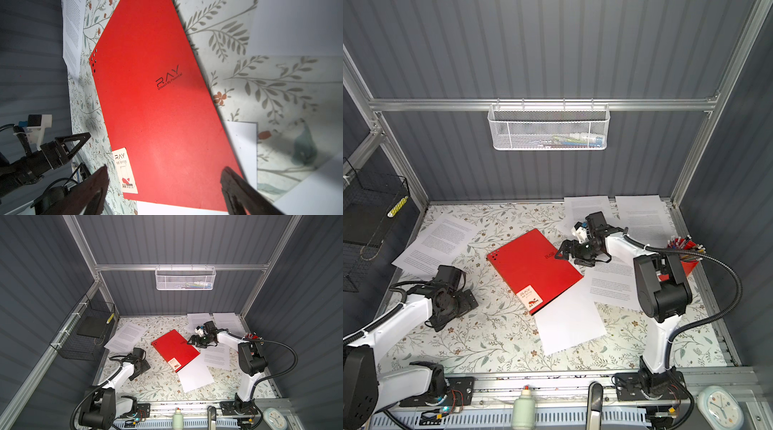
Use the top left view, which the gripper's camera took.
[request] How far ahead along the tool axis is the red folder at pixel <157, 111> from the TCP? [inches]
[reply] 3.8 inches
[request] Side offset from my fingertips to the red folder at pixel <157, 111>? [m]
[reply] Left: 0.010 metres
